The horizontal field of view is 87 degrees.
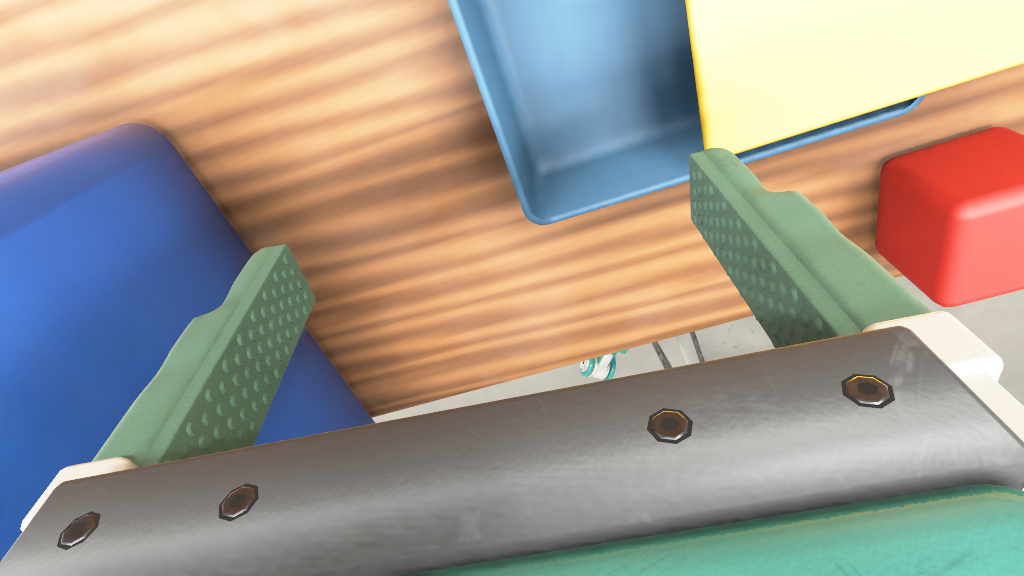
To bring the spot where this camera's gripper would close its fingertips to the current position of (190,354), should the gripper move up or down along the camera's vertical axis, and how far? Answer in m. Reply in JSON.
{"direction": "down", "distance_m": 0.030}

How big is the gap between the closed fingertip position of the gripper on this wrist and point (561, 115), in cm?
8.2

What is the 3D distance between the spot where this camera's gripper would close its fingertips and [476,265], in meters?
0.102

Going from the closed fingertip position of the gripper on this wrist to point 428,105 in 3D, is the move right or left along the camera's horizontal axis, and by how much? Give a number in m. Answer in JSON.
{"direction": "left", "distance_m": 0.026}

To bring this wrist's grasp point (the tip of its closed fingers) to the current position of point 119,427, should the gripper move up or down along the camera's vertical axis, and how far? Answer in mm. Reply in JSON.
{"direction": "down", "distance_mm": 42}

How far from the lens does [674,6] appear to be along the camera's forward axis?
0.190 meters

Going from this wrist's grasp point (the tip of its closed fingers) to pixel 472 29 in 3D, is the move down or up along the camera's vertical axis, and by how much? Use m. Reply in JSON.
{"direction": "up", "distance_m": 0.064}

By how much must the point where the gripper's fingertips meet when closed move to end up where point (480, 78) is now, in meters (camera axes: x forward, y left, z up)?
(0.019, 0.004, 0.050)

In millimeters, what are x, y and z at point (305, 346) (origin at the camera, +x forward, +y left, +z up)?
(257, 98, -28)

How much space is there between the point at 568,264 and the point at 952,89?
6.59 inches

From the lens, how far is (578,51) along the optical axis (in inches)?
7.76

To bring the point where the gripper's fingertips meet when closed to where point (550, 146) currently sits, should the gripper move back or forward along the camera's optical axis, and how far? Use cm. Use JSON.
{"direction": "forward", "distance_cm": 6.6}

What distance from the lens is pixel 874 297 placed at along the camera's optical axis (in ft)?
0.277

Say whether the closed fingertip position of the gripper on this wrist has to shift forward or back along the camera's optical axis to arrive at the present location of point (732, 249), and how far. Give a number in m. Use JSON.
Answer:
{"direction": "back", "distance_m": 0.030}

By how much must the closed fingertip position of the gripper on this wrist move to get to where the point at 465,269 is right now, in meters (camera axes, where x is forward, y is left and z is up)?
(0.103, 0.015, -0.007)

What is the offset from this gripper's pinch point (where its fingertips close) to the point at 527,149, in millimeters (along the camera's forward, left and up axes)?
(63, -12, 39)

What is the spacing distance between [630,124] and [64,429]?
201 millimetres

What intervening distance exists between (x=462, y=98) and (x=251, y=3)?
7.8 centimetres

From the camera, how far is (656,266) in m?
0.258

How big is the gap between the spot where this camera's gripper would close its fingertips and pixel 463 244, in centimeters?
9.6
